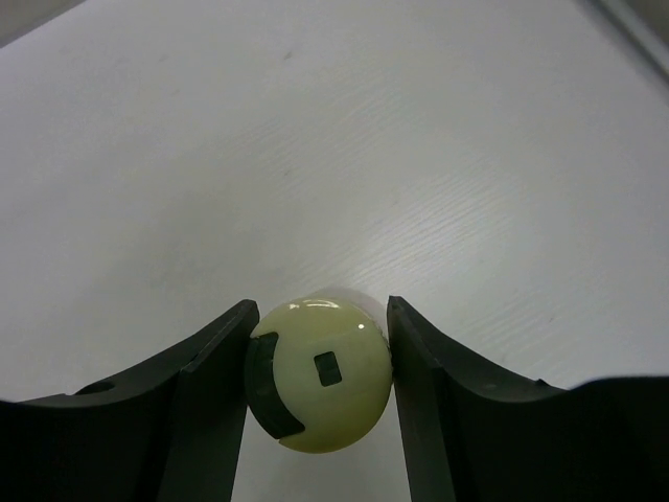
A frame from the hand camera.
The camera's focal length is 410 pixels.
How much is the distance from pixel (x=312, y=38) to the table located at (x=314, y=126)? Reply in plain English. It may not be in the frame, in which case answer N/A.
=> roughly 7.2 cm
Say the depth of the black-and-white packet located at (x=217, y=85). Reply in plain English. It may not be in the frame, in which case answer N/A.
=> N/A
